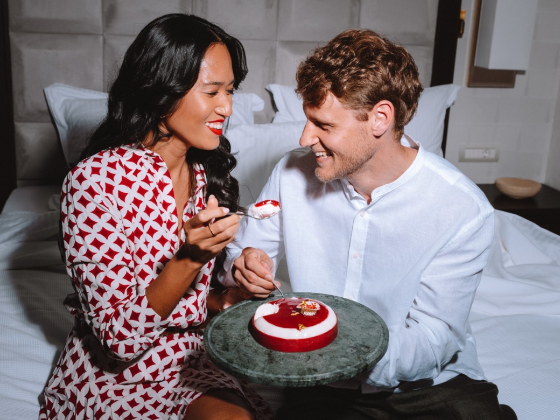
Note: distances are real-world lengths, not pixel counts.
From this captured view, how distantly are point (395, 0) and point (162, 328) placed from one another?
7.30 feet

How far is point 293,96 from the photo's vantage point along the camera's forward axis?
2728 mm

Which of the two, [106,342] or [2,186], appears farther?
[2,186]

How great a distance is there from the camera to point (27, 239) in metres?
2.17

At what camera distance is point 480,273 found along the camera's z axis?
141cm

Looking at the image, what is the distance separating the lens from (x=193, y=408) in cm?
129

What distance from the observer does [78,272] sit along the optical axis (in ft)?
3.96

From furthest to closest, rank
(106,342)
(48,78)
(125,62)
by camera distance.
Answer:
(48,78), (125,62), (106,342)

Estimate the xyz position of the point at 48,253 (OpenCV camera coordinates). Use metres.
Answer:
(-0.82, 0.15, 2.03)

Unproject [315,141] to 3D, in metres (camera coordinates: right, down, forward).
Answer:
(0.09, -0.17, 1.45)

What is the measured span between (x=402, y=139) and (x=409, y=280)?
15.9 inches

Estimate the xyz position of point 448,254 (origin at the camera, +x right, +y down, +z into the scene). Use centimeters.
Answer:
(41, 11, 139)

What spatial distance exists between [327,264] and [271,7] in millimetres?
1618

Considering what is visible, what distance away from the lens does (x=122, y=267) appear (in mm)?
1213

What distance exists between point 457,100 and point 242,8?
50.1 inches

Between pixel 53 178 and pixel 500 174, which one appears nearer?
pixel 53 178

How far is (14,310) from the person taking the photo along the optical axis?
5.84ft

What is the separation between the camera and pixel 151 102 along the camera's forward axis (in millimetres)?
1360

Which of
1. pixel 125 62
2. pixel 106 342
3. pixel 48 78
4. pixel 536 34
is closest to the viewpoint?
pixel 106 342

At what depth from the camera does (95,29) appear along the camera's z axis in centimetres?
264

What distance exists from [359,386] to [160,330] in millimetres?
500

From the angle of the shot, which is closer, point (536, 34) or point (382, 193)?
point (382, 193)

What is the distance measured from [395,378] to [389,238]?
365mm
